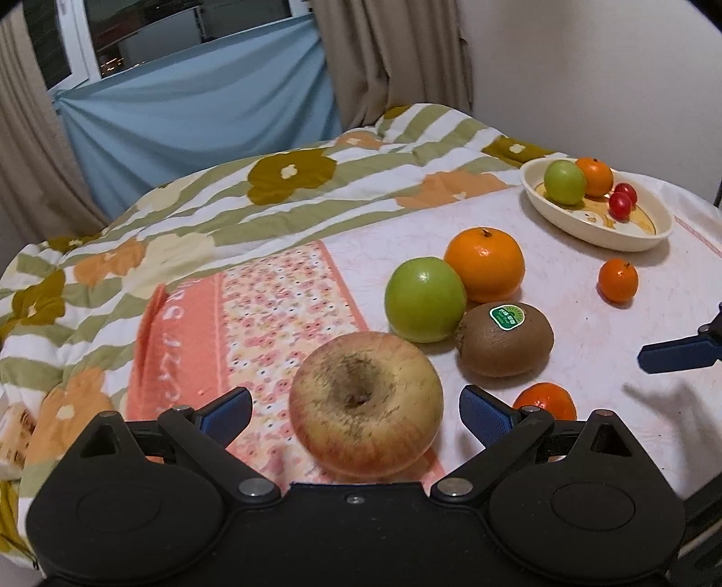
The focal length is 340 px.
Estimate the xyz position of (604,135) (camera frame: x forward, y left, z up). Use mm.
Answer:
(762, -818, 586)

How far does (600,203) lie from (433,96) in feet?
4.113

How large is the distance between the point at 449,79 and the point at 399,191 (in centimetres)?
92.9

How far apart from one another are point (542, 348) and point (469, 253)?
0.267ft

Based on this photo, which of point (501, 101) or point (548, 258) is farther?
point (501, 101)

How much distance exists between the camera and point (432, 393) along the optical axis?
14.1cm

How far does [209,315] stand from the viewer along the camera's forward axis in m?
0.279

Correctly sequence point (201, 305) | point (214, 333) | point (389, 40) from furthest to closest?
point (389, 40) > point (201, 305) > point (214, 333)

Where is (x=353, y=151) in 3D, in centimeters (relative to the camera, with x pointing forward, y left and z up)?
(85.4, 0.8, 44.9)

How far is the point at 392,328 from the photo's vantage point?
0.707 feet

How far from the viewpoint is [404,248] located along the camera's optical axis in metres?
0.305

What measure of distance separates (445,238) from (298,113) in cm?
129.6

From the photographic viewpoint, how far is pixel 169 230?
794mm

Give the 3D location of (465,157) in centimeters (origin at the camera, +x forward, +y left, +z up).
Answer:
(81.0, -29.6, 42.3)

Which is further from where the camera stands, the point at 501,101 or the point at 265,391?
the point at 501,101

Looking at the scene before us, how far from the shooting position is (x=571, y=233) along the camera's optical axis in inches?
10.66

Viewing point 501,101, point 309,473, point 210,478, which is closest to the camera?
point 210,478

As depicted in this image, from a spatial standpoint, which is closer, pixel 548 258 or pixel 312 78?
pixel 548 258

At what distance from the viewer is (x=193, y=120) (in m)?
1.107

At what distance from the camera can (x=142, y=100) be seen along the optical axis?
95.3 centimetres

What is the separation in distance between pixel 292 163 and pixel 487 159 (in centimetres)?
54.6

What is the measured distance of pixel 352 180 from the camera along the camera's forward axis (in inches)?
31.38

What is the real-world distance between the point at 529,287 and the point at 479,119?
143.8cm
